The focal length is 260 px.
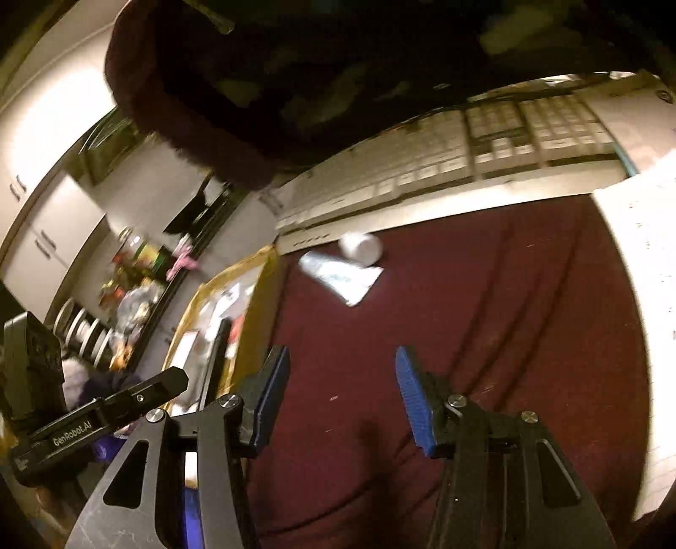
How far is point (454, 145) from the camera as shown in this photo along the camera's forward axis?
0.206 m

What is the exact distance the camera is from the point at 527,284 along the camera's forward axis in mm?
123

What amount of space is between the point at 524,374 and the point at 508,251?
8.3cm

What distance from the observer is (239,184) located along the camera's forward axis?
0.397m

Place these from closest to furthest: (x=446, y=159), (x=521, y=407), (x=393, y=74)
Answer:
(x=521, y=407), (x=446, y=159), (x=393, y=74)

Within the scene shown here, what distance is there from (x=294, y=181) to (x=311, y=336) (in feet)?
1.003

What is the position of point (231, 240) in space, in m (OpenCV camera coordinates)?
(-0.470, -0.200, 1.052)

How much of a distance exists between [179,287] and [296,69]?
2.971 ft

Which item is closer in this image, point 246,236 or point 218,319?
point 218,319

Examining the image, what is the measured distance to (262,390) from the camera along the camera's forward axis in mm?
81

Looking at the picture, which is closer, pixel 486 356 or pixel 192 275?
pixel 486 356

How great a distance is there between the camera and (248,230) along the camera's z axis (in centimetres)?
111.1

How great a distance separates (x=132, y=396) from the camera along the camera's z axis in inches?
3.76

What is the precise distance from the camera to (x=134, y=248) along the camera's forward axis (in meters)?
0.881

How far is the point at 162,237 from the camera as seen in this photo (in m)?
1.162

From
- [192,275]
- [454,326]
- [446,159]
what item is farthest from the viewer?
[192,275]

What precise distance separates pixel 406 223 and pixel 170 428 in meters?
0.228

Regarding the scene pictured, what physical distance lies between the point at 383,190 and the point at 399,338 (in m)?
0.152

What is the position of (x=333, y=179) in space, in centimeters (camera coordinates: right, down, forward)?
(-0.8, -14.3, 32.7)

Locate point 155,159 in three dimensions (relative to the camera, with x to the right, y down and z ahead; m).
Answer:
(-1.128, -0.774, 1.152)

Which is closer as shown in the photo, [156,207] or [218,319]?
[218,319]

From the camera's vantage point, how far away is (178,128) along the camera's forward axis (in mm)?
296

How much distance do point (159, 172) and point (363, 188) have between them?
1552mm
